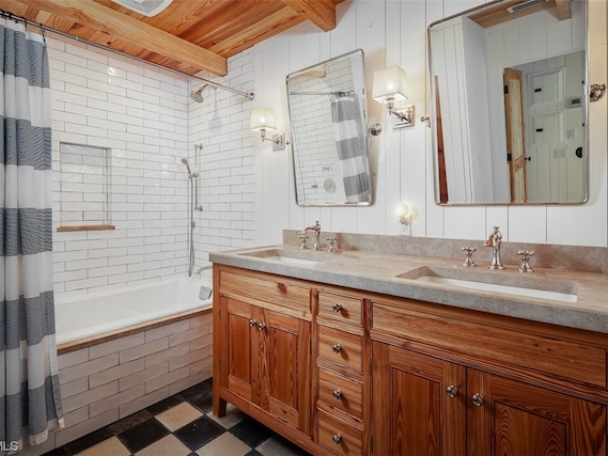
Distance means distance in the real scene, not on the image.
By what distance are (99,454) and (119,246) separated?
5.43 feet

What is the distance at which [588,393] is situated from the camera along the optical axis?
0.92 meters

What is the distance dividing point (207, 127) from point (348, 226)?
1.77 metres

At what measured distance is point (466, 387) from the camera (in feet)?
3.64

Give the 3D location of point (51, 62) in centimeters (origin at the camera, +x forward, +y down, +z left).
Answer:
(240, -123, 188)

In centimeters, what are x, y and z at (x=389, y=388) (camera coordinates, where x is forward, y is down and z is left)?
(127, 60, -32)

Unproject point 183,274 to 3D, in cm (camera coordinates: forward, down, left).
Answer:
(329, 47, 121)

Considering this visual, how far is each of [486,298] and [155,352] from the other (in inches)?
75.2

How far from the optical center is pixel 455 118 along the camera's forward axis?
1.69 meters

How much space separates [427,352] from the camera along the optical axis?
118cm

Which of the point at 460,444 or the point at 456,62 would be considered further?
the point at 456,62

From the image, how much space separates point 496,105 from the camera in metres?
1.58

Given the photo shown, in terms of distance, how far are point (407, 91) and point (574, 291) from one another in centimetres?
121

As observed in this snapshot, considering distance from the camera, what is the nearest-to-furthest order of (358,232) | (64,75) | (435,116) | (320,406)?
(320,406) < (435,116) < (358,232) < (64,75)

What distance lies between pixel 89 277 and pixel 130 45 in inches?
74.9

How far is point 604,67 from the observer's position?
136cm

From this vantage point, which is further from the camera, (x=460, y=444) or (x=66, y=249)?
(x=66, y=249)

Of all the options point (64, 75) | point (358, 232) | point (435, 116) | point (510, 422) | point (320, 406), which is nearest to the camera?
point (510, 422)

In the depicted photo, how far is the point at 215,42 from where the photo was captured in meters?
2.61

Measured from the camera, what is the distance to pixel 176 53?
8.24ft

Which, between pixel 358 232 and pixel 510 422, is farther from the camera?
pixel 358 232

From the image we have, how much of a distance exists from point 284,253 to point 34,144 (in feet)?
4.76

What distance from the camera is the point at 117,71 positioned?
109 inches
